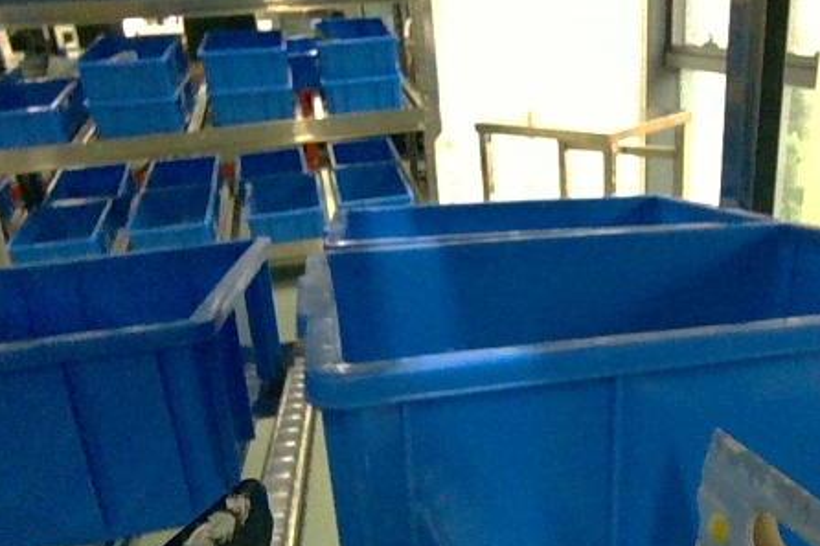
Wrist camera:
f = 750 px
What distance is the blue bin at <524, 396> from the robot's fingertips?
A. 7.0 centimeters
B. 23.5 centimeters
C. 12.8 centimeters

B

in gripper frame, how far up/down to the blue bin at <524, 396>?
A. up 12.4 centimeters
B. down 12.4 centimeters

B

